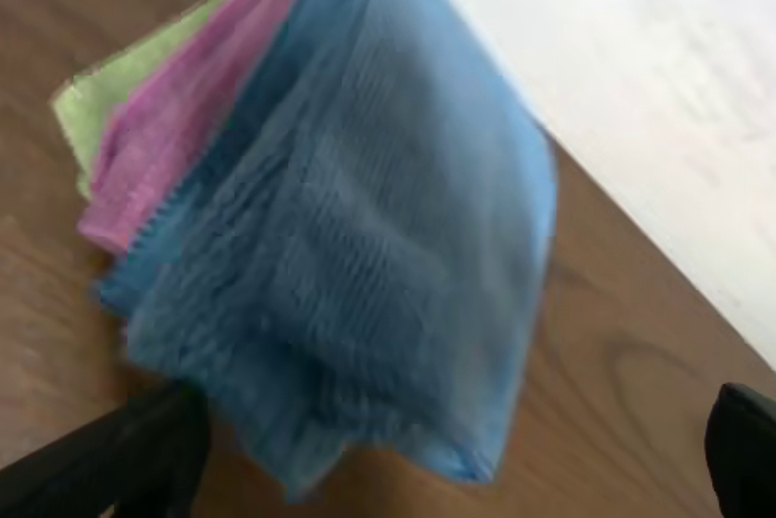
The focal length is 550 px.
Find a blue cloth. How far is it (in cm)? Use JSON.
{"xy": [324, 284], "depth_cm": 13.0}
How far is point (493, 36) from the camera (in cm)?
35.5
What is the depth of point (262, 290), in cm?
12.4
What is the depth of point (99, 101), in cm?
18.0
